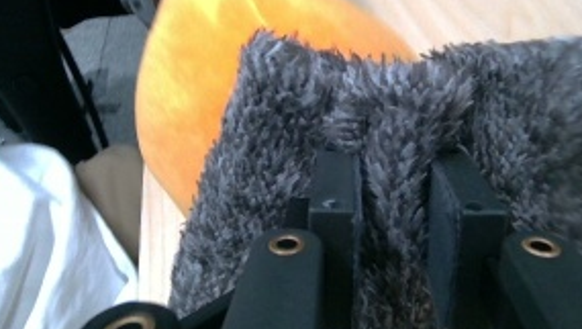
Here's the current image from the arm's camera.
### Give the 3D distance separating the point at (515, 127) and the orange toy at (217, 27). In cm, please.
10.1 centimeters

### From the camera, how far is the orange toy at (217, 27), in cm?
15.0 centimeters

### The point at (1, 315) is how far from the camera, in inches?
10.5 inches

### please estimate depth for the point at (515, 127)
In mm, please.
89 millimeters

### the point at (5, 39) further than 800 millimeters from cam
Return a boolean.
false

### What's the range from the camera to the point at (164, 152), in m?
0.163 meters

